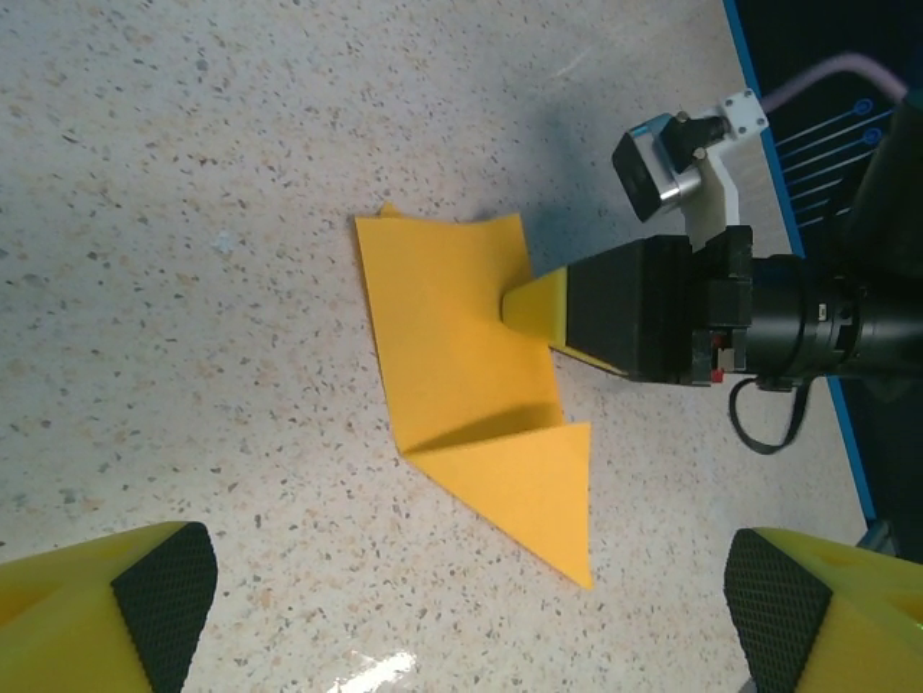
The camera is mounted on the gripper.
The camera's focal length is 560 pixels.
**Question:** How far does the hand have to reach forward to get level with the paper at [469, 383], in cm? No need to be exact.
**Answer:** Roughly 16cm ahead of the tips.

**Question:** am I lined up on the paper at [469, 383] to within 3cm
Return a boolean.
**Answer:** False

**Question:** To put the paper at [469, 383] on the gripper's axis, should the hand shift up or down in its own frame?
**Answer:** It's down in the gripper's frame.

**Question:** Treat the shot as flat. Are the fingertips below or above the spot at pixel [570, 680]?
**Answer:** The fingertips appear above the spot at pixel [570, 680] in the shot.

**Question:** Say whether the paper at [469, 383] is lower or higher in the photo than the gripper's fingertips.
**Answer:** In the photo, the paper at [469, 383] appears higher than the gripper's fingertips.

